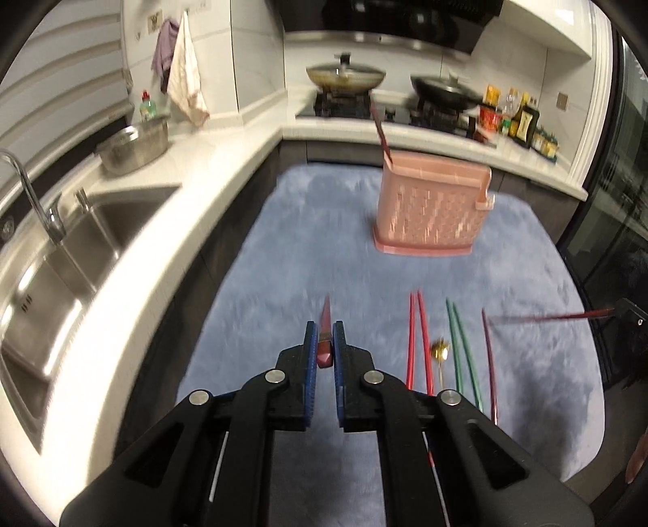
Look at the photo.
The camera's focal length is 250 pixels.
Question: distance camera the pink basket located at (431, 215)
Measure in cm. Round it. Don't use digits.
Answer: thirty-four centimetres

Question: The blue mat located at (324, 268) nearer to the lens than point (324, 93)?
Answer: yes

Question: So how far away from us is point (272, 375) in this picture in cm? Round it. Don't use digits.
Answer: seven centimetres

